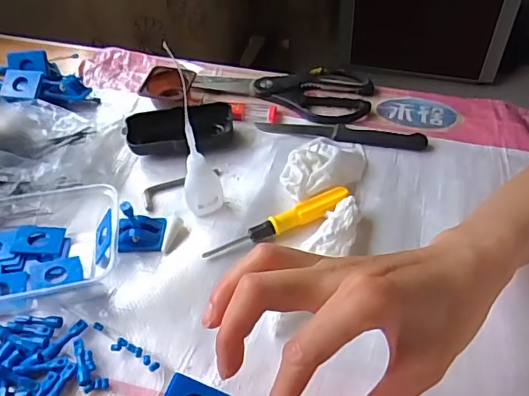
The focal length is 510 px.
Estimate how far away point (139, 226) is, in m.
0.43
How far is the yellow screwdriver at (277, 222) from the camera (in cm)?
44.7
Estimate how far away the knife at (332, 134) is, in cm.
52.9
